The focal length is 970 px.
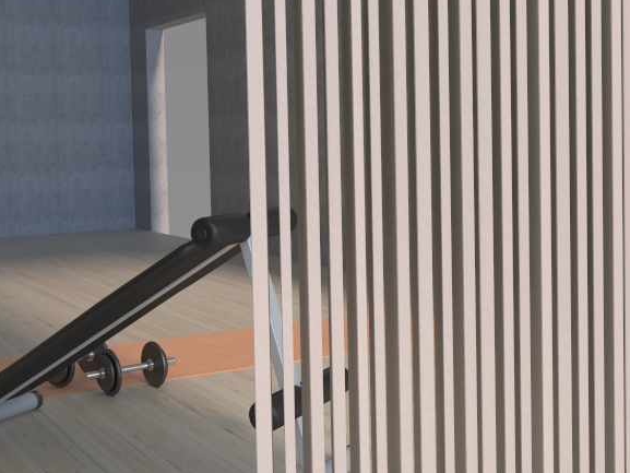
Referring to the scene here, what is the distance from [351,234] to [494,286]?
23cm

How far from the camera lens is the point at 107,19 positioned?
985 centimetres

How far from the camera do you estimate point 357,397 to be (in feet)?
3.52

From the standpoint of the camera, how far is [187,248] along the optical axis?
254cm

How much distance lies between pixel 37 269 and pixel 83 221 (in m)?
2.88

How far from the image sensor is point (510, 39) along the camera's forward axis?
117 cm

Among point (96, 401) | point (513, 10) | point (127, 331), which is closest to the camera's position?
point (513, 10)

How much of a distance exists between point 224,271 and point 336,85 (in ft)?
19.2

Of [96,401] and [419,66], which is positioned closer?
[419,66]

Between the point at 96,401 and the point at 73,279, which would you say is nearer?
the point at 96,401

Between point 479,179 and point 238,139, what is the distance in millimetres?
6974

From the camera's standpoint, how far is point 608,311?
50.1 inches

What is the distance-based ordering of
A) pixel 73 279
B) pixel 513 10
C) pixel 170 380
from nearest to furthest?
pixel 513 10 → pixel 170 380 → pixel 73 279

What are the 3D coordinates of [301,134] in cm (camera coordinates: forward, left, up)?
(102, 1, 11)

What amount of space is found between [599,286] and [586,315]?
4cm

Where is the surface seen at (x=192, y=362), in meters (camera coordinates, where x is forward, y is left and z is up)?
(4.11, 0.52, -0.53)

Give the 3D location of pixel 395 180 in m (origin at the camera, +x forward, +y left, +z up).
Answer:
(1.07, -0.09, 0.06)

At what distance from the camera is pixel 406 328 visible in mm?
1091

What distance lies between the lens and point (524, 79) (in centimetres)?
115

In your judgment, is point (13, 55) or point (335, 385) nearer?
point (335, 385)

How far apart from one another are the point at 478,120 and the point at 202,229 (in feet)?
4.60

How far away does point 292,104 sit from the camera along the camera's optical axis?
7235 mm

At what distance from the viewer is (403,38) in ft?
3.47
